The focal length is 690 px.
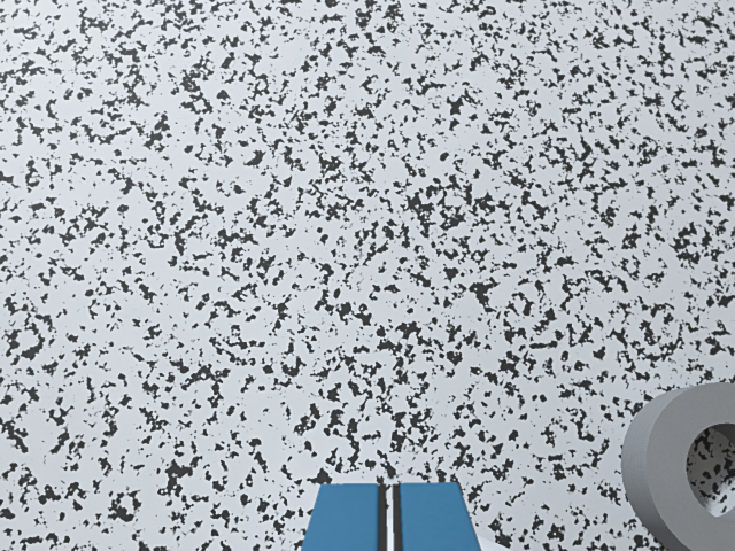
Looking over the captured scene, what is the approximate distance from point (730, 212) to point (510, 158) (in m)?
0.09

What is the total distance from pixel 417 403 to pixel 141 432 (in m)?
0.10

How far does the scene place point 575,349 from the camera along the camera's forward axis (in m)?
0.25

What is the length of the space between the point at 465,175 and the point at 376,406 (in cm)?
9.6

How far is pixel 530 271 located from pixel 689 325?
0.06 metres

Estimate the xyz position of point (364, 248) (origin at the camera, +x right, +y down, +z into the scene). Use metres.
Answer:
(-0.001, -0.010, 0.257)

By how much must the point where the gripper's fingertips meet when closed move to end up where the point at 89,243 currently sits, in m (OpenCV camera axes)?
(-0.105, -0.051, 0.141)

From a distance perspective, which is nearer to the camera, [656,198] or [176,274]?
[176,274]

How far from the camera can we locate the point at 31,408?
0.23m

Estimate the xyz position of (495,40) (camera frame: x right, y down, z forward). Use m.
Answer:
(0.053, -0.097, 0.285)

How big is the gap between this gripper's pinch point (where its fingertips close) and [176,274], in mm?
164

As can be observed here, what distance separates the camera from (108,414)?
9.26 inches

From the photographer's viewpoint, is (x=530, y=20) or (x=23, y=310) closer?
(x=23, y=310)

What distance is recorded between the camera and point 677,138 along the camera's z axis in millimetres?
280

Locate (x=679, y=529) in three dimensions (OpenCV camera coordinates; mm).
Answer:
(101, 82, 222)

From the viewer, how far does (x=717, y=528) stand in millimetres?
223

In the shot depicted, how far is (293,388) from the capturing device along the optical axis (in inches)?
9.54

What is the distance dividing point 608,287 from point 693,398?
1.98 inches

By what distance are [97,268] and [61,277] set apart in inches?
0.50

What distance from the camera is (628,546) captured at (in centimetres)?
23.7

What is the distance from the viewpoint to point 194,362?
0.24m

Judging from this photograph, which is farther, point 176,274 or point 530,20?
point 530,20

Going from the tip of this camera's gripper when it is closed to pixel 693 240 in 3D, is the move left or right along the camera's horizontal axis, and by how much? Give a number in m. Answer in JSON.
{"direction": "right", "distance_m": 0.124}

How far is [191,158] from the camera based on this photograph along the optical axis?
0.26 meters
